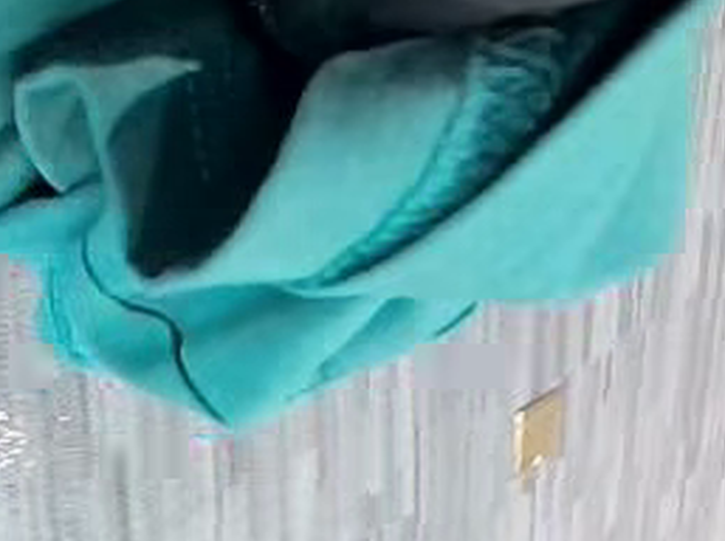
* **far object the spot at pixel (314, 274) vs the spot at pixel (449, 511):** The spot at pixel (449, 511)
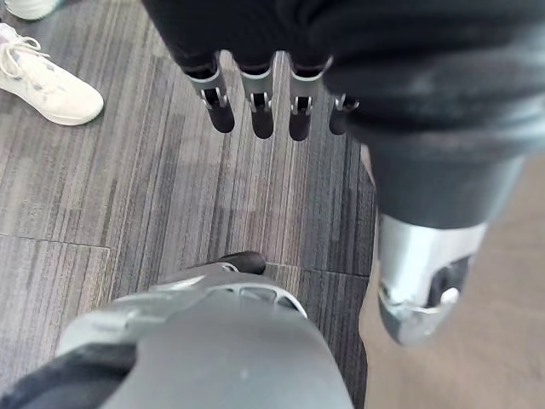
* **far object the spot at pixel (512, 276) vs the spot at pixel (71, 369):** The spot at pixel (512, 276)
